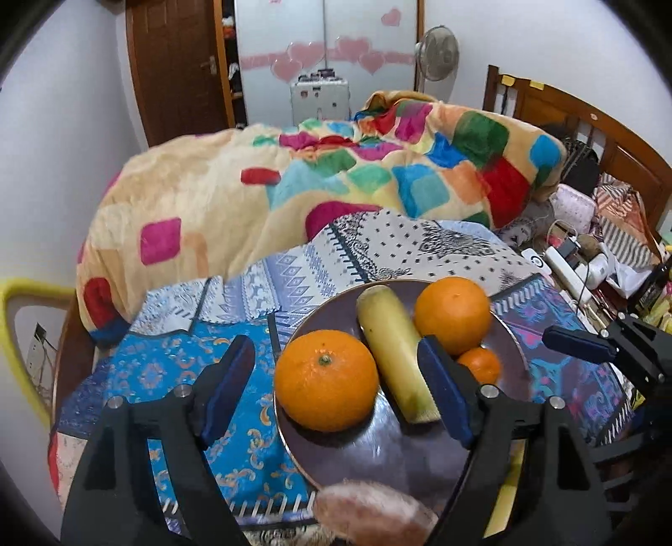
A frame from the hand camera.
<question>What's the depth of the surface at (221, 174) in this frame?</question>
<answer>48.1 cm.</answer>
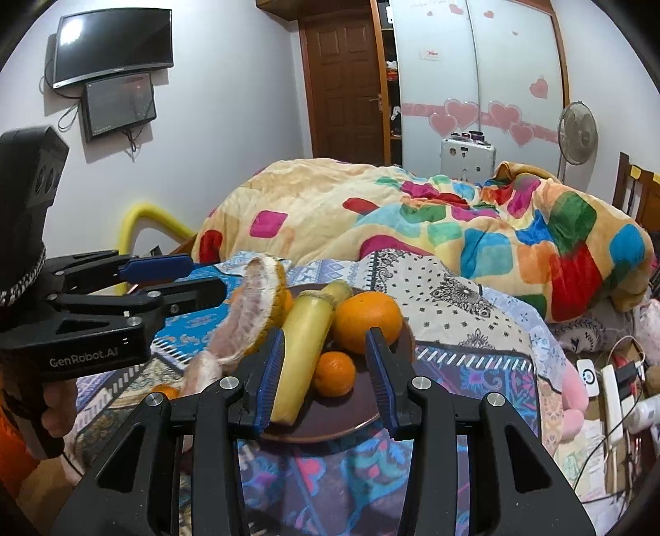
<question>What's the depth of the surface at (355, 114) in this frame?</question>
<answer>218.1 cm.</answer>
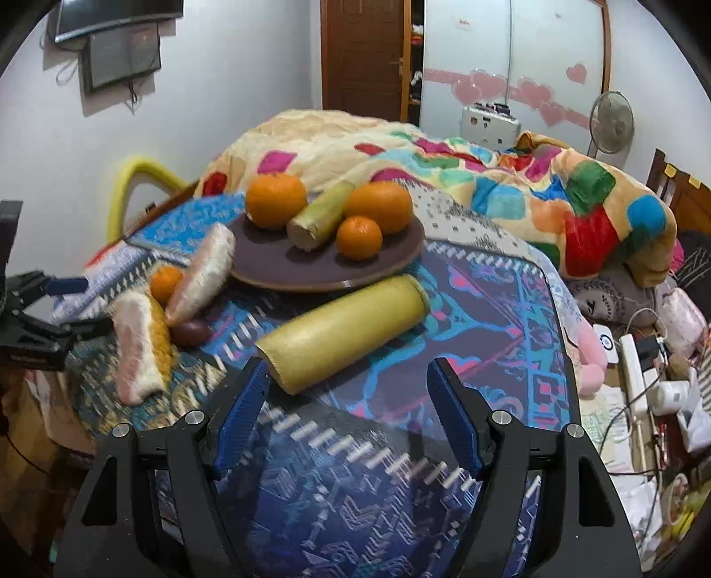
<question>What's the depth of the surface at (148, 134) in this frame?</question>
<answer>88.9 cm.</answer>
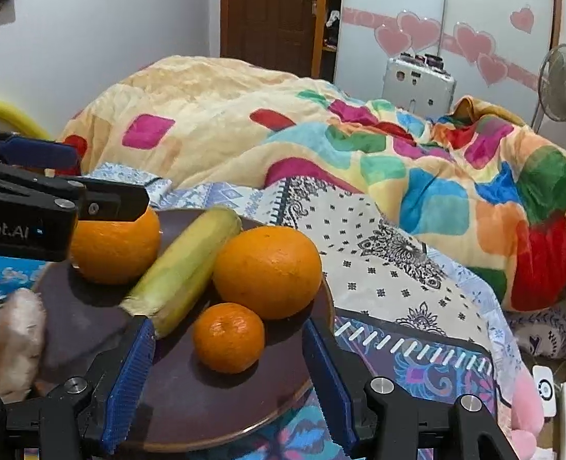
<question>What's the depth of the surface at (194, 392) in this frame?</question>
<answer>14.4 cm.</answer>
